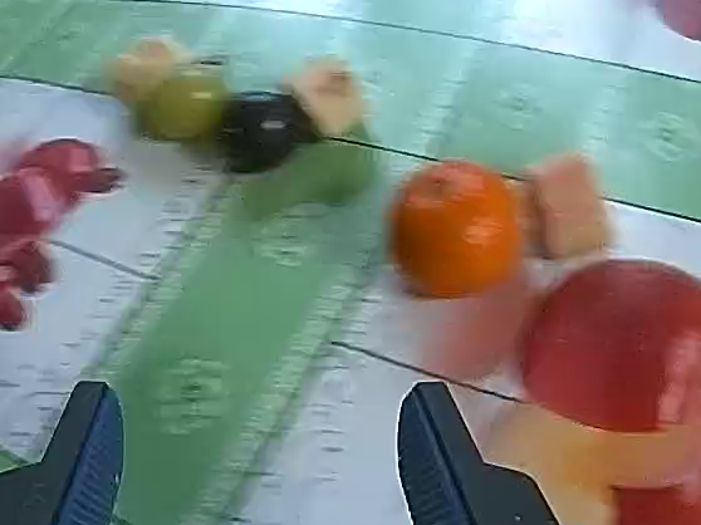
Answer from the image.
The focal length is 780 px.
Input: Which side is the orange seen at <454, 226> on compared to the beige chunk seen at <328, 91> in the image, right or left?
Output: right
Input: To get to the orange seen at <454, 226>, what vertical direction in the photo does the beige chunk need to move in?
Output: down
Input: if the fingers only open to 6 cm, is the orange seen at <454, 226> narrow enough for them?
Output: yes
